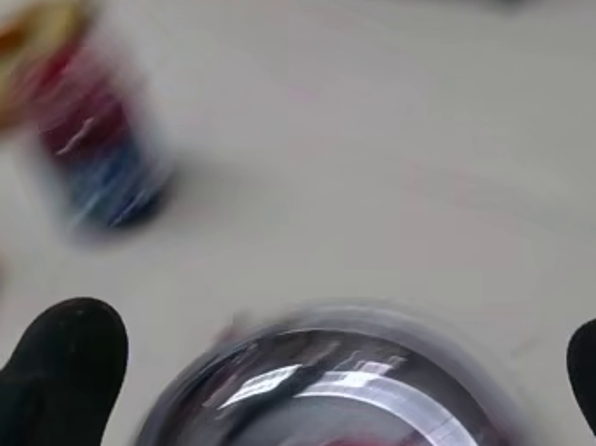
Operator: whats closer to the camera the point at (x=294, y=363) or the point at (x=157, y=224)
Robot: the point at (x=294, y=363)
Operator: What's the depth to the point at (x=440, y=408)? Roughly is fine.
Robot: Maybe 24 centimeters.
Operator: How far away does the point at (x=54, y=252) sit from the point where this was shot? Roughly is fine.
Robot: Looks like 34 centimeters.
Operator: The point at (x=122, y=158) — depth? Roughly is fine.
Robot: It's roughly 33 centimeters from the lens.
Operator: How much distance separates the camera from the point at (x=103, y=400)? Roughly is fine.
Robot: The depth is 9 centimeters.
Operator: Quick one: depth of the point at (x=405, y=370)? Roughly is fine.
Robot: About 25 centimeters.
